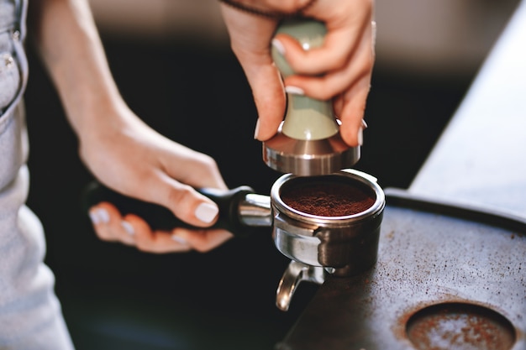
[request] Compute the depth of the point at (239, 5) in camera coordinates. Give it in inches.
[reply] about 19.1 in
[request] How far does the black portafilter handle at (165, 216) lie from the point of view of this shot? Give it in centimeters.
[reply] about 67.5 cm
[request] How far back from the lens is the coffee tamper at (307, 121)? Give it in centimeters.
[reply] about 52.8 cm
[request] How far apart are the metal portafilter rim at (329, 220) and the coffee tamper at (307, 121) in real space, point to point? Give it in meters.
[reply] about 0.057 m
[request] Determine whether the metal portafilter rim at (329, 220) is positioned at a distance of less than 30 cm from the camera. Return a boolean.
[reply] false
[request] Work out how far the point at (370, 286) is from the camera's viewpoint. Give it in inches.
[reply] about 21.7 in
